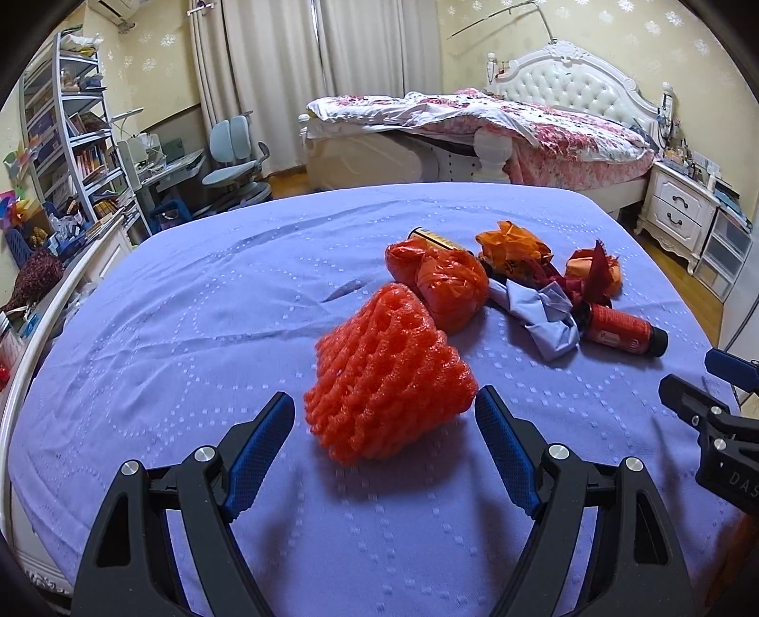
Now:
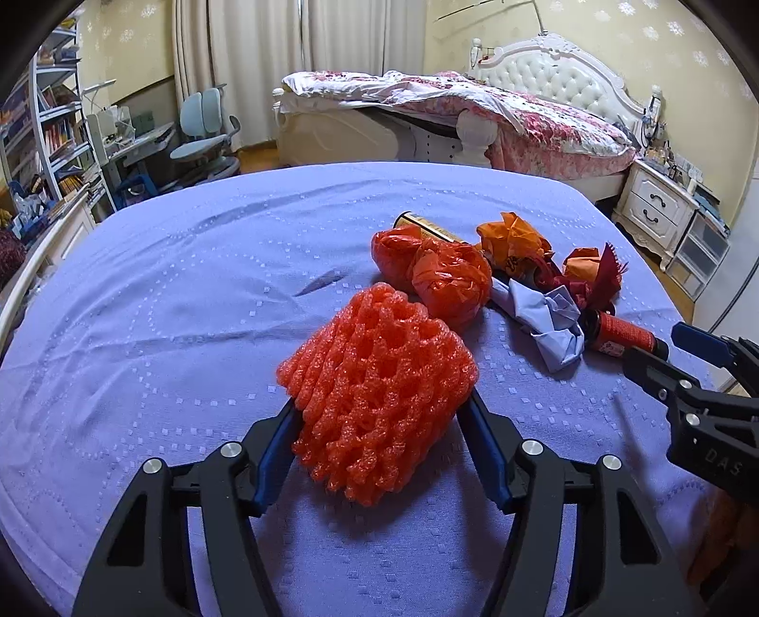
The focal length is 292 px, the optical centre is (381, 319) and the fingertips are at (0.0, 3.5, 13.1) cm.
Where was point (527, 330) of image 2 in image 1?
[523, 323]
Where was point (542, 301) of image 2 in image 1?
[536, 297]
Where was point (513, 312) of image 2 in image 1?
[509, 307]
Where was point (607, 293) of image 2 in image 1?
[600, 286]
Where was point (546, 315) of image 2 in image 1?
[539, 309]
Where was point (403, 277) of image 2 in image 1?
[412, 281]
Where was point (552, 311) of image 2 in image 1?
[546, 305]
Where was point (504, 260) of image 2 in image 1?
[503, 264]
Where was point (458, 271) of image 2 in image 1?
[452, 272]
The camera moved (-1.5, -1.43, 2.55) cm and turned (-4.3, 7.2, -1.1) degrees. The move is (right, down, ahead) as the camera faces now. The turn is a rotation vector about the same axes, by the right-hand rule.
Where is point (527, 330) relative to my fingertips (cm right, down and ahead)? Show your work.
Match in image 1: (523, 323)
Lens distortion: small
Without the rotation = (523, 323) rotated by (4.3, -7.2, 1.1) degrees = (480, 304)
Disparity in x = 480 - 527 = -47 px
Pixels from centre = 480 - 381 = 99 px
Depth = (focal length * move right - pixels from centre * move ahead) / disparity = (292 * (-1.5) - 99 * 2.55) / (-47) = (-438 - 252.45) / (-47) = -690.45 / (-47) = 14.7 cm
Right of the camera ≈ 8.1 cm
Down from the camera ≈ 0.6 cm
Offset = (right, down, depth) - fingertips = (8.1, 0.6, 14.7) - (0.0, 3.5, 13.1) = (8.1, -2.9, 1.6) cm
Between the fingers? no
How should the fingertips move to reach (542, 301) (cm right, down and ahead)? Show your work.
Match in image 1: (536, 297)
Lens distortion: significant, but it mostly cancels in the depth
Without the rotation = (536, 297) rotated by (4.3, -7.2, 1.1) degrees = (493, 279)
Disparity in x = 493 - 542 = -49 px
Pixels from centre = 493 - 381 = 112 px
Depth = (focal length * move right - pixels from centre * move ahead) / disparity = (292 * (-1.5) - 112 * 2.55) / (-49) = (-438 - 285.6) / (-49) = -723.6 / (-49) = 14.8 cm
Right of the camera ≈ 9.2 cm
Down from the camera ≈ -1.0 cm
Offset = (right, down, depth) - fingertips = (9.2, -1.0, 14.8) - (0.0, 3.5, 13.1) = (9.2, -4.5, 1.7) cm
Between the fingers? no
